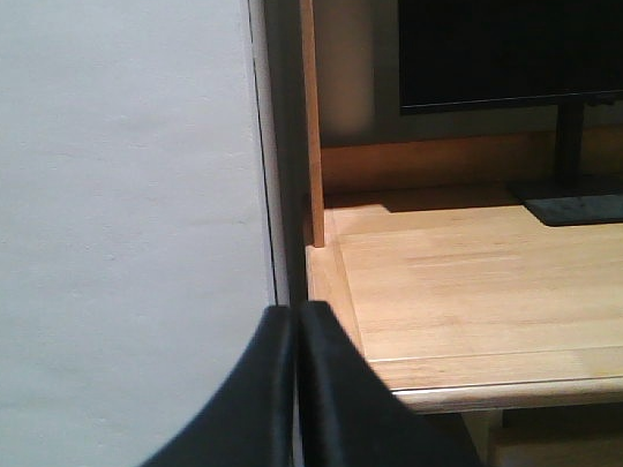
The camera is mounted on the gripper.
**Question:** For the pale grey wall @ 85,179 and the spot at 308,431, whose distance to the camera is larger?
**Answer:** The pale grey wall @ 85,179.

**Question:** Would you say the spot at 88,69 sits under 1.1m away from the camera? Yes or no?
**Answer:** Yes.

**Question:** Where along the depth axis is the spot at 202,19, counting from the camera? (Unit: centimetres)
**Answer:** About 64.5cm.

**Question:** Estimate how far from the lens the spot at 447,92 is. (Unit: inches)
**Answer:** About 29.8in.

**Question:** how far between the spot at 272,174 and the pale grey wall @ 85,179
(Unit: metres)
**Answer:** About 0.246m.

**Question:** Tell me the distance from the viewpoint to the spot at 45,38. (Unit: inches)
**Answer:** About 25.6in.

